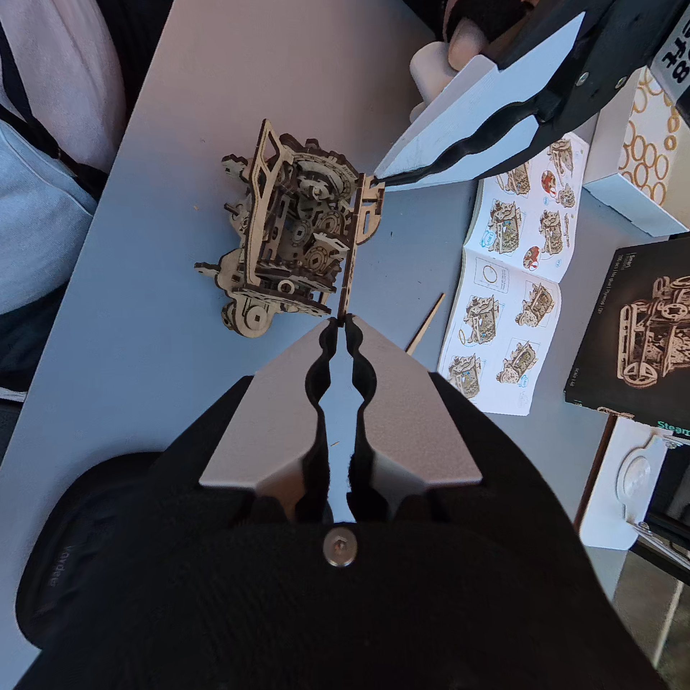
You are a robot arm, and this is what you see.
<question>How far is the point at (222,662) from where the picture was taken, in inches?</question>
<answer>about 1.5 inches</answer>
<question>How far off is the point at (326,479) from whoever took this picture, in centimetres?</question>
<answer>about 24.0 centimetres</answer>
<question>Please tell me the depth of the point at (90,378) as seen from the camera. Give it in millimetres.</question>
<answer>about 174 millimetres</answer>
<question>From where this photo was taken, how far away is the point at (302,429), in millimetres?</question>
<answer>about 77 millimetres</answer>
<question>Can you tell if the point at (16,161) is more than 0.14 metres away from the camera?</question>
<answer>yes</answer>
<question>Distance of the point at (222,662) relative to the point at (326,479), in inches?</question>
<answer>about 8.4 inches</answer>
